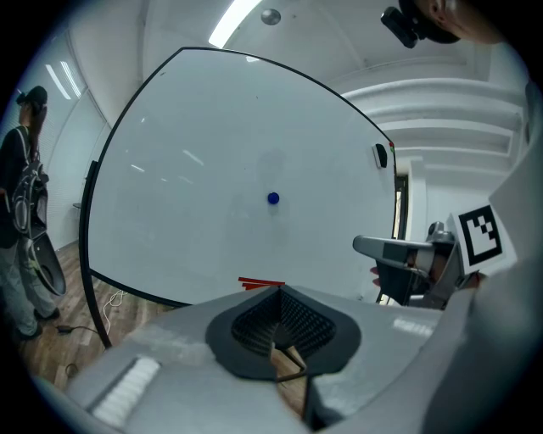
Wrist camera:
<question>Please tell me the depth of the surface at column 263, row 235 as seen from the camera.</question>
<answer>32.2 centimetres.</answer>
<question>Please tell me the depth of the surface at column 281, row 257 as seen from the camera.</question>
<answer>33.7 centimetres.</answer>
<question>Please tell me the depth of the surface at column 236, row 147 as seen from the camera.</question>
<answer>29.8 centimetres.</answer>
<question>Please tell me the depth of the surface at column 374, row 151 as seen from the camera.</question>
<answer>45.7 centimetres.</answer>
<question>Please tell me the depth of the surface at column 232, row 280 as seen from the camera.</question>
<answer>29.9 centimetres.</answer>
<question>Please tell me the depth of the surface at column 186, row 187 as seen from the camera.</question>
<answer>26.5 centimetres.</answer>
